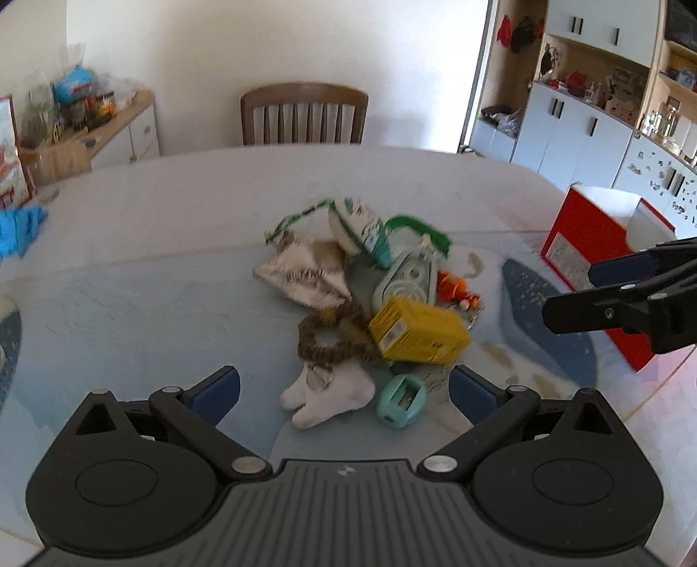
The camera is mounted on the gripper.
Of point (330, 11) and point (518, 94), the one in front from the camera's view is point (330, 11).
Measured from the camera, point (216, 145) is 108 centimeters away.
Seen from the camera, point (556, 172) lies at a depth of 194 centimeters.
